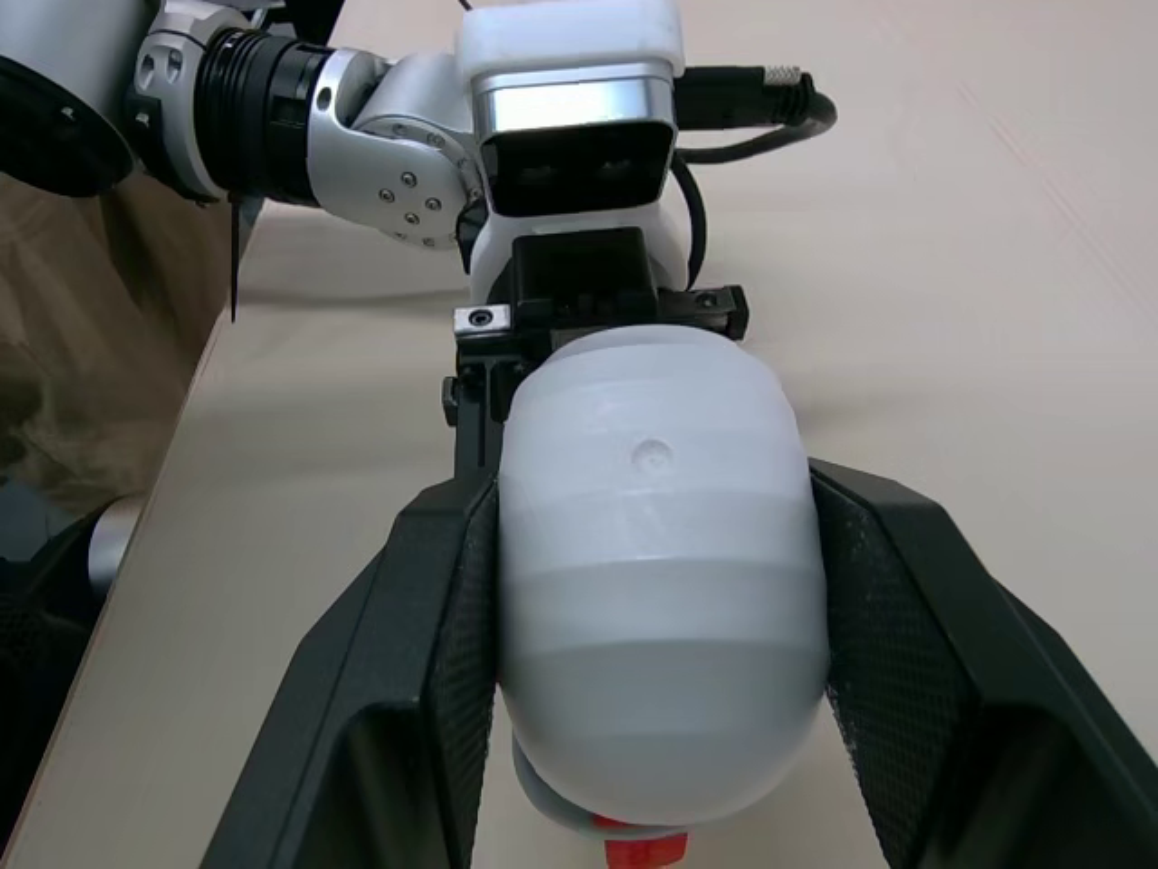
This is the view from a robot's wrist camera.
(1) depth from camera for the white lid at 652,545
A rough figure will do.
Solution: about 77 mm
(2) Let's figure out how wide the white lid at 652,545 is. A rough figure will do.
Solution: about 38 mm
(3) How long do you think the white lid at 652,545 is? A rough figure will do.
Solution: about 63 mm
